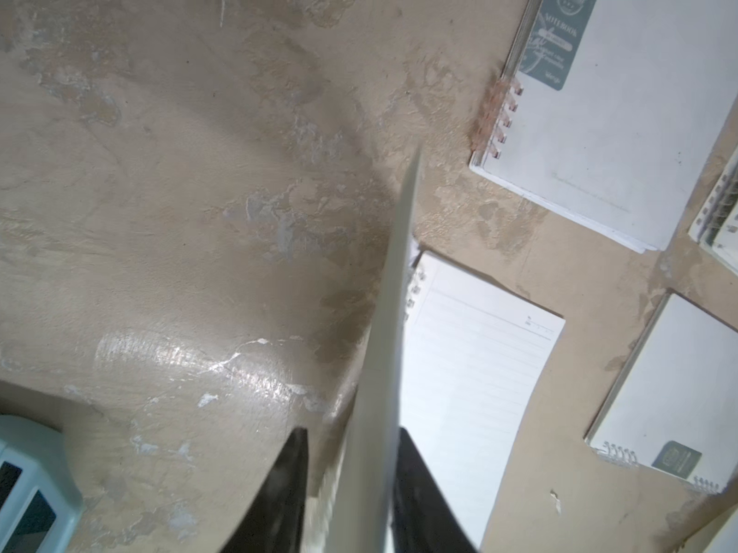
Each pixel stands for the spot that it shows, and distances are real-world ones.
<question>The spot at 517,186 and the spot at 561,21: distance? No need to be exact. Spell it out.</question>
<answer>Four inches.</answer>
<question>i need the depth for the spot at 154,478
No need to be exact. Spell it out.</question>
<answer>Eight inches.</answer>
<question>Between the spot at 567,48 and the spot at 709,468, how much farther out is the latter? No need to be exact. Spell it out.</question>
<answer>Seven inches.</answer>
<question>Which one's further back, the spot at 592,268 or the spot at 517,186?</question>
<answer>The spot at 592,268.</answer>
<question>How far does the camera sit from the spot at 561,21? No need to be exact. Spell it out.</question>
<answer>Eight inches.</answer>
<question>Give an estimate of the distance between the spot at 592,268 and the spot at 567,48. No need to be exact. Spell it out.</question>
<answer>Six inches.</answer>
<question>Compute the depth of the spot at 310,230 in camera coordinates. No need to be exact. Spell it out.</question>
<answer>Seven inches.</answer>
